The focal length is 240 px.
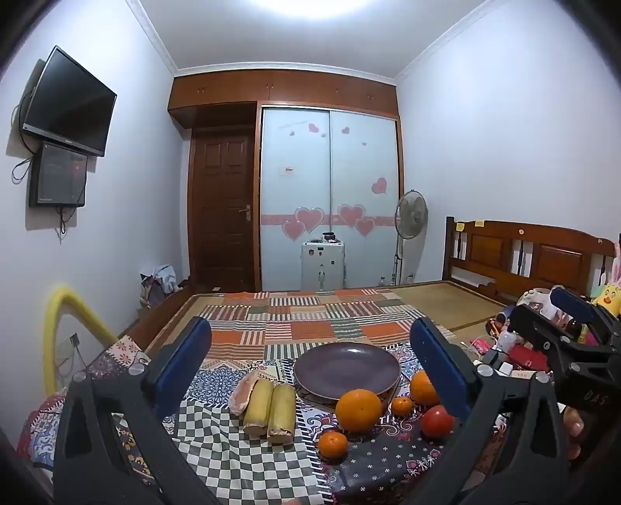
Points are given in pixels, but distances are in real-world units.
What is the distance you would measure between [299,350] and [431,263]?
5.329ft

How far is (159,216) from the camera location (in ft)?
6.68

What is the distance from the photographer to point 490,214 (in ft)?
4.09

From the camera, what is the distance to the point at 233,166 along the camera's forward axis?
8.824ft

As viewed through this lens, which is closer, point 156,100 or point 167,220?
point 156,100

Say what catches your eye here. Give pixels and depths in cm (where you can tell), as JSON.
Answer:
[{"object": "sweet potato", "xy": [243, 392], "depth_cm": 31.0}, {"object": "empty purple plate", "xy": [346, 369], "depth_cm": 41.3}, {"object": "red tomato", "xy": [437, 422], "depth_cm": 21.5}, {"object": "cloth", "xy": [241, 455]}]

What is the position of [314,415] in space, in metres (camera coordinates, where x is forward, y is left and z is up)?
(0.301, -0.005, -0.250)

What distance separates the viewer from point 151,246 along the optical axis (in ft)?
6.13

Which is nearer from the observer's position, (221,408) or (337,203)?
(221,408)

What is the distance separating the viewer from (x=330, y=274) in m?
2.00

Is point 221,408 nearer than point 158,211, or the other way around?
point 221,408

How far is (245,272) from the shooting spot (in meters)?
2.86

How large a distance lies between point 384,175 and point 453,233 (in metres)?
1.05

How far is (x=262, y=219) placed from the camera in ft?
7.41

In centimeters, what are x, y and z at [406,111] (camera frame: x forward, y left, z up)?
(213.2, -103.8, 150.8)

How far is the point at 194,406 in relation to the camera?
27.9 cm

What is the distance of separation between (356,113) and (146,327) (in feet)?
8.45

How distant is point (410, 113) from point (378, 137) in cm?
46.8
